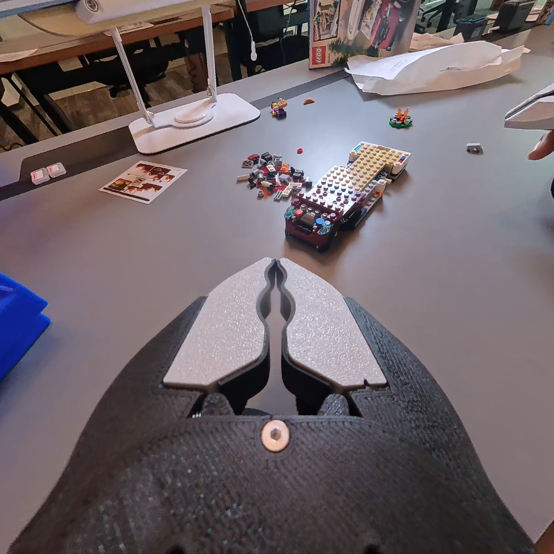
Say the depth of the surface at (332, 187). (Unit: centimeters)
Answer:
24.0 cm
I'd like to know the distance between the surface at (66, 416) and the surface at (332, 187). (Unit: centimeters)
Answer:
29.1 cm
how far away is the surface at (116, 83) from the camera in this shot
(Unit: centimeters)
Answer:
152.3 cm
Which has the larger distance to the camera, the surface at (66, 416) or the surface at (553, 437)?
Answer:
The surface at (66, 416)
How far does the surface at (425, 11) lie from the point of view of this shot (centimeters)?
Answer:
307.7 cm
